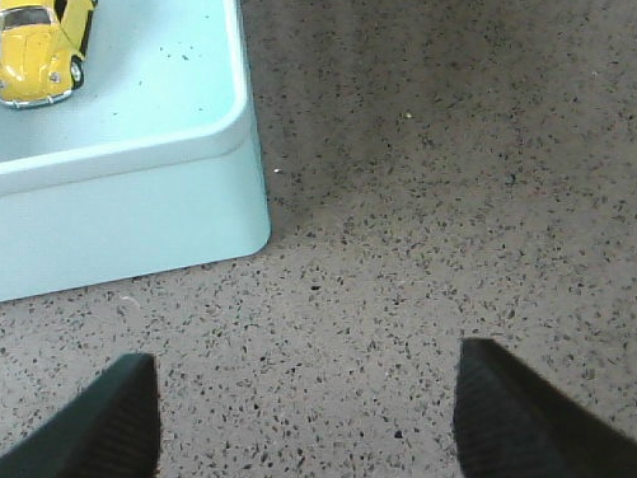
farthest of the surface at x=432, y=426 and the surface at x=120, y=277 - the surface at x=120, y=277
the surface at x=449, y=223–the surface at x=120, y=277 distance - 156 mm
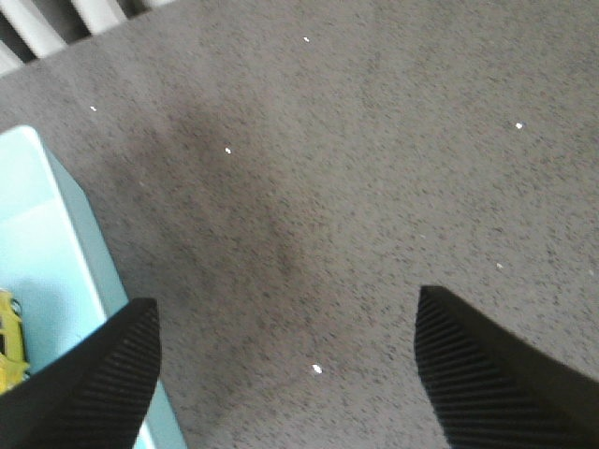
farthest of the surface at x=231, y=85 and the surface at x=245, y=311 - the surface at x=231, y=85
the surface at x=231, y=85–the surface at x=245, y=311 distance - 263 mm
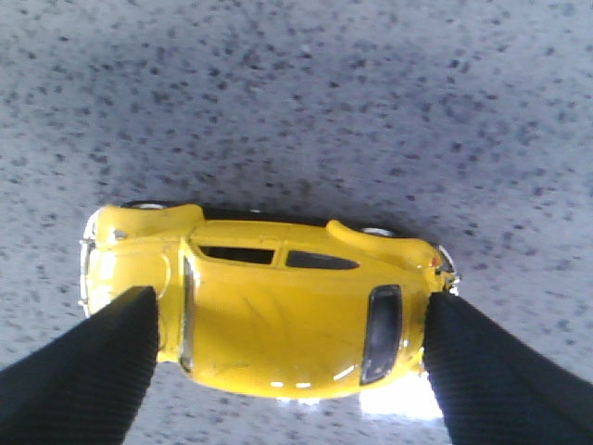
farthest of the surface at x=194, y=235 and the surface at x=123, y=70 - the surface at x=123, y=70
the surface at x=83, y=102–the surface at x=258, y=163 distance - 57 mm
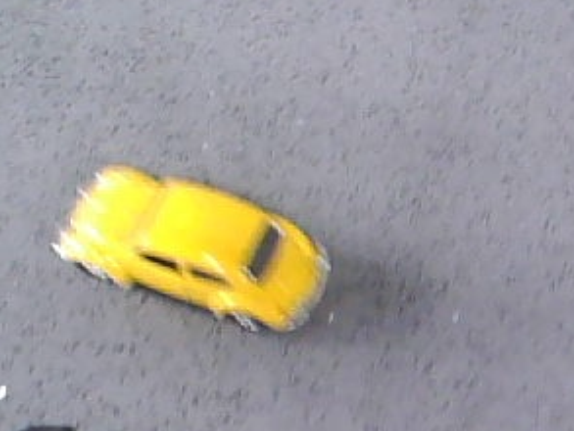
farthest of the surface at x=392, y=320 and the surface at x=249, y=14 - the surface at x=249, y=14
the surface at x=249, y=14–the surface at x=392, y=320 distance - 178 mm
